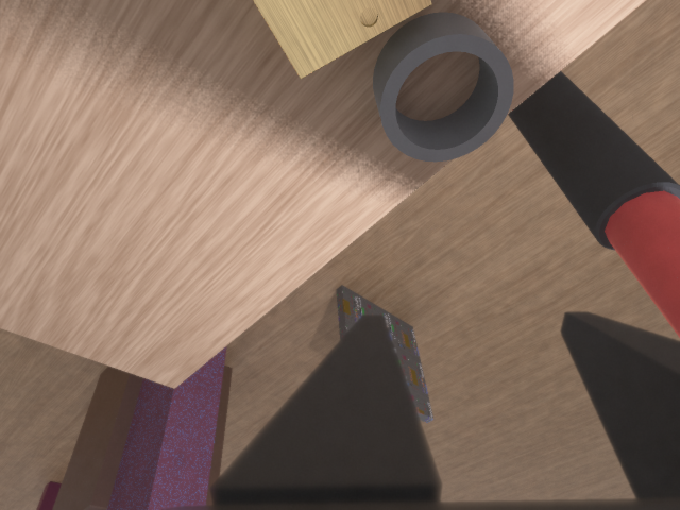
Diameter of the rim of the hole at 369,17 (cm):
1 cm
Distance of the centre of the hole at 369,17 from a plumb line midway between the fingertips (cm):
2 cm
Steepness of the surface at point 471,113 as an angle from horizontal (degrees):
90°
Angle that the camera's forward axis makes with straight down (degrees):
44°
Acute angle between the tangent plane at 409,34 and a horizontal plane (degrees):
90°
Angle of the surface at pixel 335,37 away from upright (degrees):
90°
